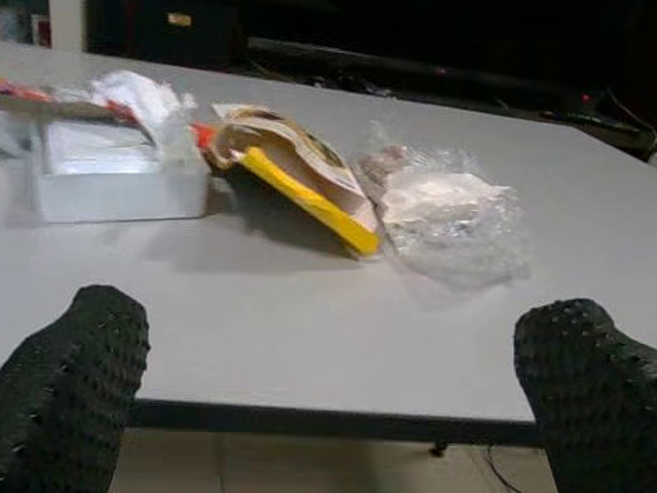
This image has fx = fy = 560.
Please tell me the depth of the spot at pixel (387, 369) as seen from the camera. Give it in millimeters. Approximately 263mm
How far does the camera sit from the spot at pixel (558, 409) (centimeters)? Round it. Approximately 9cm
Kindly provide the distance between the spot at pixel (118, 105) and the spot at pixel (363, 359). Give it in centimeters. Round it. Approximately 27cm
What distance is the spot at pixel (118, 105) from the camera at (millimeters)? Approximately 399mm
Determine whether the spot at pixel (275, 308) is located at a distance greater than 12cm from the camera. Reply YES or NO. YES
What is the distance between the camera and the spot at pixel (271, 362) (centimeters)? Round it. Approximately 25cm
